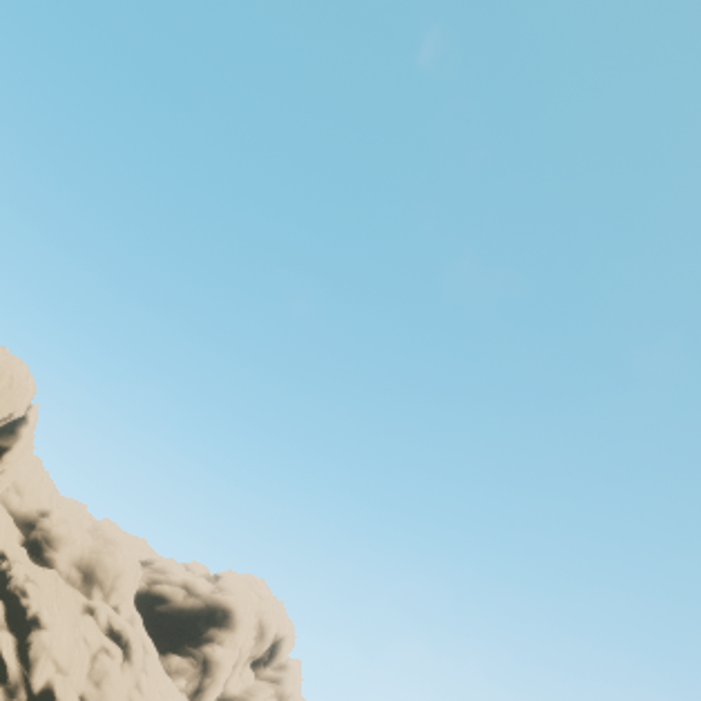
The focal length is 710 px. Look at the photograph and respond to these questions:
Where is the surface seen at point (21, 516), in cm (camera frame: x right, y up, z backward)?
(-3371, -1682, -7058)

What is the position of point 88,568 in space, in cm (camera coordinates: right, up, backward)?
(-2593, -2097, -6957)

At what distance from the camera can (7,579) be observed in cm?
5974

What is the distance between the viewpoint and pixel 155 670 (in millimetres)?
63577

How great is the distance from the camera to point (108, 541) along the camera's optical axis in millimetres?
74466

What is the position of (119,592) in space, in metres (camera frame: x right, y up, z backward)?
(-22.73, -23.05, -69.76)

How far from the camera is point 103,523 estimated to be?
77.6 meters

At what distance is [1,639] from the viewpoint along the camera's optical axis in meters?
54.0

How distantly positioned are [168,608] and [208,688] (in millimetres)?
8993

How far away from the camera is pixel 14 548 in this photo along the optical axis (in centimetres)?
6493

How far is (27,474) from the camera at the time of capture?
73.3 metres

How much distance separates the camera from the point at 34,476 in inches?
2940

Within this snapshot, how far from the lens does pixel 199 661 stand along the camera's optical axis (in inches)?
3170
